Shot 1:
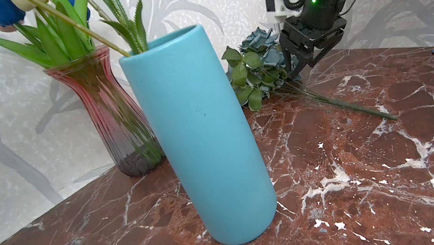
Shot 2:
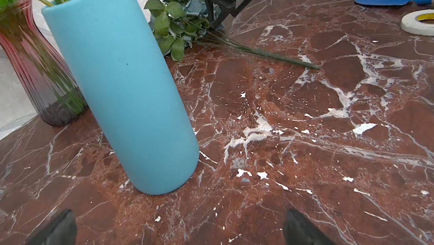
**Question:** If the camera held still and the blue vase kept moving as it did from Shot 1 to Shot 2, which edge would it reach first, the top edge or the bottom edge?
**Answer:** The top edge

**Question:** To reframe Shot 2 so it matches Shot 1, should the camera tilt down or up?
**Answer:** Up

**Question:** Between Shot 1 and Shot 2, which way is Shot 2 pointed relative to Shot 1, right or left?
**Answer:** Right

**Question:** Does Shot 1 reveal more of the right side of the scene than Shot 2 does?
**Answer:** No

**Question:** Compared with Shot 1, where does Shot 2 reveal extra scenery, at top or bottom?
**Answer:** Bottom

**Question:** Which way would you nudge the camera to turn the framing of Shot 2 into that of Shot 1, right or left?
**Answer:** Left

